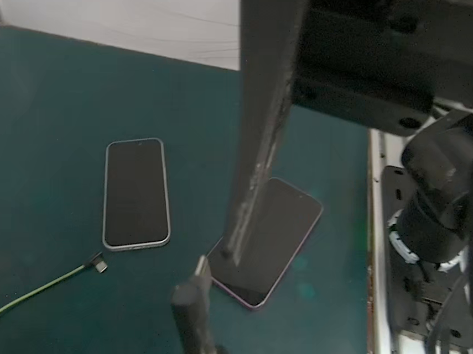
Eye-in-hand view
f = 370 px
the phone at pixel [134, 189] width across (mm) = 74
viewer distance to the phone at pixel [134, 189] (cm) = 44.1
